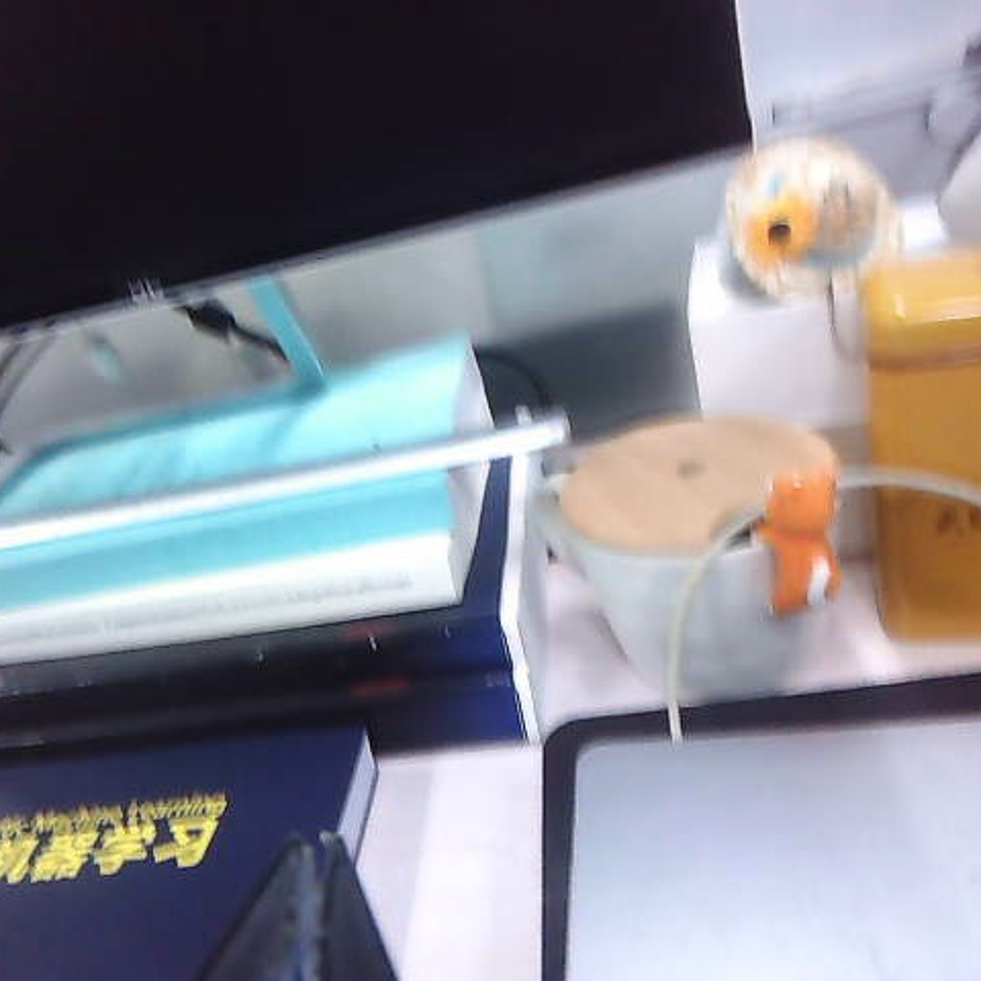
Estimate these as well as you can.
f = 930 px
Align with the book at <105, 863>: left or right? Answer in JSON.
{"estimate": "left"}
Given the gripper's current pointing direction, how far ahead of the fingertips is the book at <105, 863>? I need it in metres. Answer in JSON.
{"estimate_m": 0.152}
